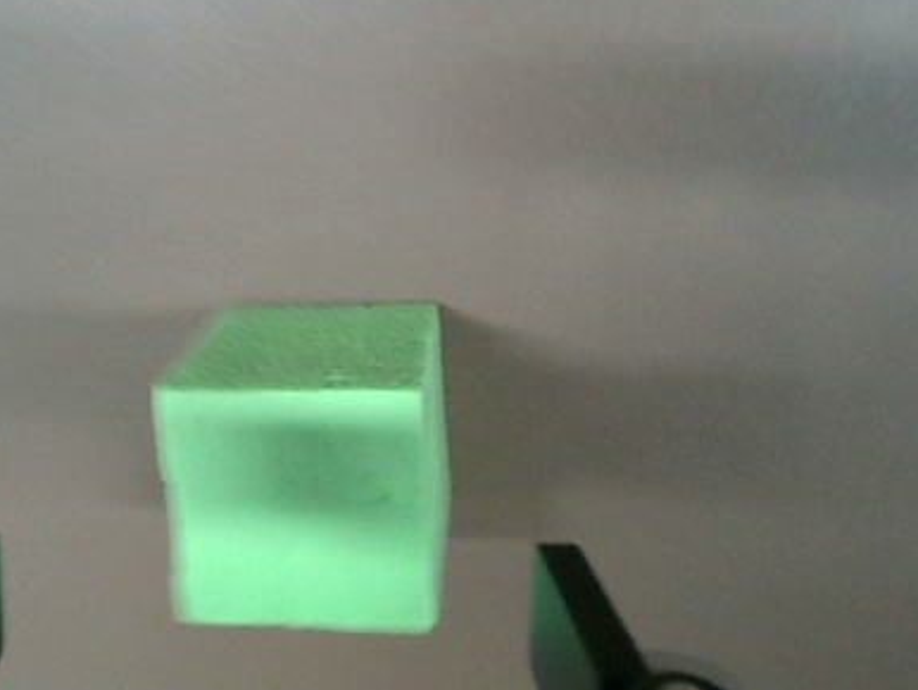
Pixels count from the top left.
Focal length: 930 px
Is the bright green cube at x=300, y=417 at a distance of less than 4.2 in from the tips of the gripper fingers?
Yep.
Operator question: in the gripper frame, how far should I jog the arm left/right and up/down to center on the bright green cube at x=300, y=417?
0.2 in right / 0.8 in up.
